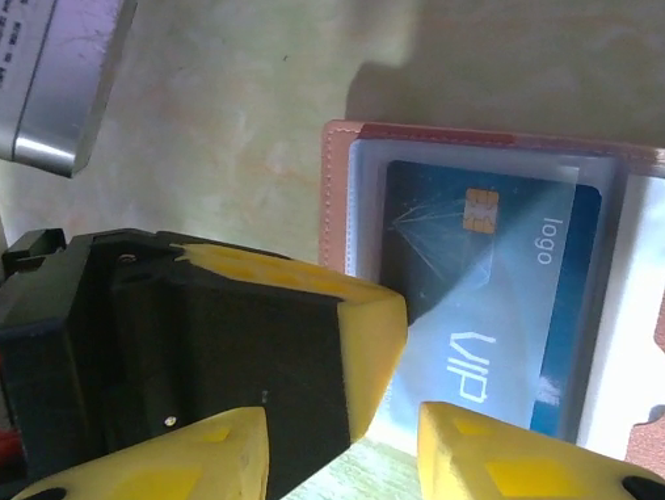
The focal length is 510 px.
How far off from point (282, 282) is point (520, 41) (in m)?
0.085

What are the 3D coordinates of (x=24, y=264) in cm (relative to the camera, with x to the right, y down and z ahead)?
(-7.7, 0.4, 12.7)

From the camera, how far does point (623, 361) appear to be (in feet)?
0.400

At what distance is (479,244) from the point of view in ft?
0.432

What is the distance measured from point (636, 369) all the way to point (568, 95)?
68 millimetres

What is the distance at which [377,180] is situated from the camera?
147 mm

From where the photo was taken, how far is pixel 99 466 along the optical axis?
0.071 meters

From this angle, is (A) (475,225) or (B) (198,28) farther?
(B) (198,28)

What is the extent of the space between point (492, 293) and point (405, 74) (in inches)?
2.62

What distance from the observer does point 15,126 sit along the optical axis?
0.293 ft

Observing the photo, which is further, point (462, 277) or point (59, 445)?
point (462, 277)

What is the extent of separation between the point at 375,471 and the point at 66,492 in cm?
14.4

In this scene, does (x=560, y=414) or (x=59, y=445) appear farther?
(x=560, y=414)

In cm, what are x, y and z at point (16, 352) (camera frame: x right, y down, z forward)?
(-4.4, 1.4, 7.2)

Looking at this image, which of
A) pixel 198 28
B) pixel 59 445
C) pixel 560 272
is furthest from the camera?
pixel 198 28

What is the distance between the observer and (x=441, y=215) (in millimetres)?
136

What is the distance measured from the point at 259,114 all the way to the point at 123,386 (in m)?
0.108

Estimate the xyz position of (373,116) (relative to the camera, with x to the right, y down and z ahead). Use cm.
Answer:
(1.2, -4.1, 15.5)

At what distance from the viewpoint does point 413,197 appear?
0.457ft

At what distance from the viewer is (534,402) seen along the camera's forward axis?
134 mm

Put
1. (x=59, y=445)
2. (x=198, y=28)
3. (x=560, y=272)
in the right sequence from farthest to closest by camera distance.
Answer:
(x=198, y=28) → (x=560, y=272) → (x=59, y=445)

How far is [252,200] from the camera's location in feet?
0.625

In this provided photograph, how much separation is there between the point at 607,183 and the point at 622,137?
16mm
